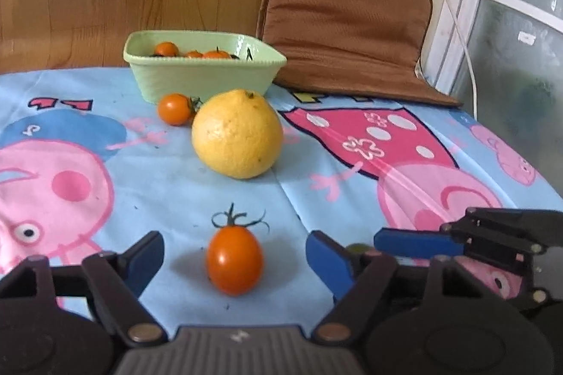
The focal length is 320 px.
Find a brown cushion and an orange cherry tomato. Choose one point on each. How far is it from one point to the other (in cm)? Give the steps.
Brown cushion: pixel (346, 18), depth ~ 48.9 cm
Orange cherry tomato: pixel (175, 108), depth ~ 26.8 cm
Difference in the image plane ~ 31.4 cm
Depth difference = 48.9 - 26.8 = 22.1 cm
Distance = sqrt(difference in the image plane**2 + depth difference**2) = sqrt(31.4**2 + 22.1**2) = 38.4 cm
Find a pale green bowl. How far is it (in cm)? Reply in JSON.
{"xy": [199, 78], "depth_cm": 29.6}
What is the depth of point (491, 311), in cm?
5.0
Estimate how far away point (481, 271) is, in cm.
17.4
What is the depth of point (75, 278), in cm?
8.7
